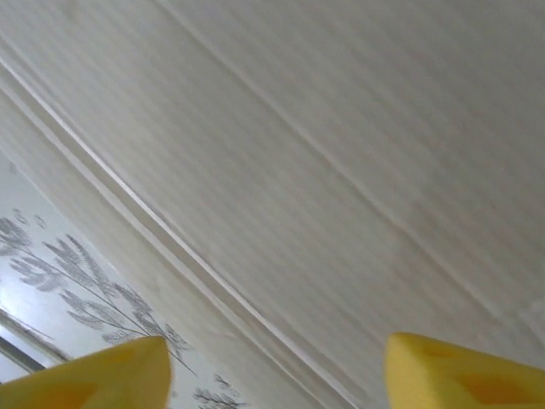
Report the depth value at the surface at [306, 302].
0.122 metres.
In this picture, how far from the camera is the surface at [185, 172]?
0.123 metres.
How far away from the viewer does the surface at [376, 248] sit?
0.110 metres.
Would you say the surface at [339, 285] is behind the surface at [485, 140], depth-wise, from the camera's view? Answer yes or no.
Yes.
